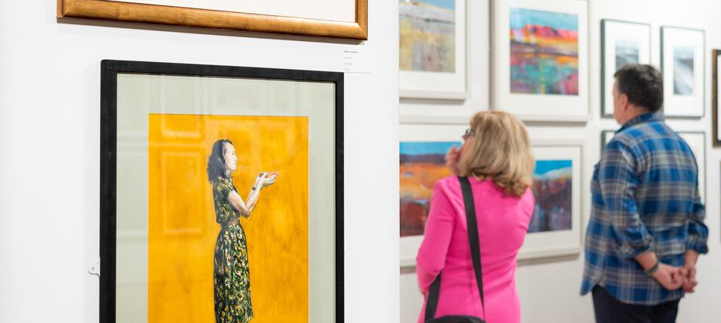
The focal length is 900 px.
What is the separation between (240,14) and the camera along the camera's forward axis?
1.45 m

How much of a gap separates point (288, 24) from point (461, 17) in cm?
272

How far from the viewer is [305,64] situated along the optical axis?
1547 mm

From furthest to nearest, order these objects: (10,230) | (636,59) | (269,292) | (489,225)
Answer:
1. (636,59)
2. (489,225)
3. (269,292)
4. (10,230)

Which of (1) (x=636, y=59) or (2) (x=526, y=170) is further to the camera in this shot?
(1) (x=636, y=59)

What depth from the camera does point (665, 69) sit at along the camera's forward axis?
5.07 metres

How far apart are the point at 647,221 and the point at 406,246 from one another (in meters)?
1.00

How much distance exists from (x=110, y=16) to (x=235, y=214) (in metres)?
0.36

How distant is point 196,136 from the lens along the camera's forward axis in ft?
4.65

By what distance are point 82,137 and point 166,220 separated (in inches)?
7.0

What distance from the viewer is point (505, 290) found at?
10.6 ft

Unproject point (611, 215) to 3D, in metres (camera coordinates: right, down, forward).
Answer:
(0.99, 0.21, 3.55)

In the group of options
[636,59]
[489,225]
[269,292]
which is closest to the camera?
[269,292]

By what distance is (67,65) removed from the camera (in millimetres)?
1323

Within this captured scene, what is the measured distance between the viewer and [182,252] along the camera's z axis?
1412 mm

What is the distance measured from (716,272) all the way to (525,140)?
2719mm

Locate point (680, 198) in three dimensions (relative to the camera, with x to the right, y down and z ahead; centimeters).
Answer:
(126, 14, 353)

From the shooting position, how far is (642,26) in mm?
4938

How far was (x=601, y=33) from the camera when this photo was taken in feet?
15.5

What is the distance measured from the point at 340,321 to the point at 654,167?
2.26 m

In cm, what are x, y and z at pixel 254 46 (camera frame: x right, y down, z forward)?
(-17, -19, 149)

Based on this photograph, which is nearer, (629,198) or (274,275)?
(274,275)

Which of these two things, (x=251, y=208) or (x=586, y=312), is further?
(x=586, y=312)
